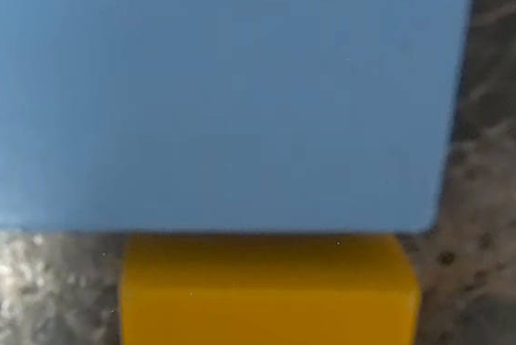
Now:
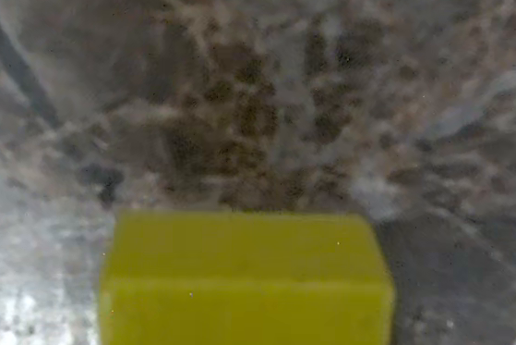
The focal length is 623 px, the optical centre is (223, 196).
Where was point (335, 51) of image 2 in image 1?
out of view
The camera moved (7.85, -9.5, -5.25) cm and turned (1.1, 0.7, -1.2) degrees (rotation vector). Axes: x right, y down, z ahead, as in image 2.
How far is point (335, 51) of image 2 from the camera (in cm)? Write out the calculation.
In image 1: out of view, so can't triangulate
Depth ≈ 7.4 cm
